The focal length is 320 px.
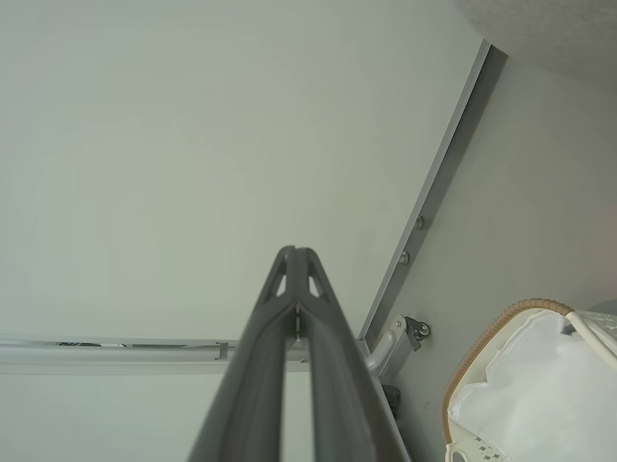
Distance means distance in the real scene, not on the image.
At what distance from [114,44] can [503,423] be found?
2.670 ft

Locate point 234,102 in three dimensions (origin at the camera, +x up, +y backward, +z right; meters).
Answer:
(0.227, -0.548, -0.130)

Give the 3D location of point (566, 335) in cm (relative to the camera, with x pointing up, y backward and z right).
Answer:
(-12.5, -38.8, 30.9)

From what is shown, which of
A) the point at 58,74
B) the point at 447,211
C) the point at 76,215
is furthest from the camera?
the point at 447,211

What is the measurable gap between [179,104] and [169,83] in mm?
36

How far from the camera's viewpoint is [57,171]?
0.543 meters

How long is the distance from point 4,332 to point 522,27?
3.639ft

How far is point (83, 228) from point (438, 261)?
30.88 inches

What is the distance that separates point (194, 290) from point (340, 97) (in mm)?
545

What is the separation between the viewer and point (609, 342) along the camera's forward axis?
0.932 feet

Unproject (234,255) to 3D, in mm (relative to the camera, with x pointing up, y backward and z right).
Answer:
(-58, -722, -172)

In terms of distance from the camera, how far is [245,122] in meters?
0.569

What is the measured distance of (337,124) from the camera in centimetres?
60.1

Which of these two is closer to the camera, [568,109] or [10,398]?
[568,109]

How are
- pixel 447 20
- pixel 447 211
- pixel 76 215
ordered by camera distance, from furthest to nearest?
pixel 447 211 → pixel 76 215 → pixel 447 20

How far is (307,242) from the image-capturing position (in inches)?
29.08

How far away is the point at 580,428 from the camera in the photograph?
1.244ft

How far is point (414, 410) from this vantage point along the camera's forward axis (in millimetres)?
796

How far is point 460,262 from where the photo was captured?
27.27 inches

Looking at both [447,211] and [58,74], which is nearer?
[58,74]

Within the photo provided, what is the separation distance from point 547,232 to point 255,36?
561 mm

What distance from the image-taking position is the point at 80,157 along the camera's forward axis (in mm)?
542

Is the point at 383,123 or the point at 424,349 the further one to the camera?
the point at 424,349
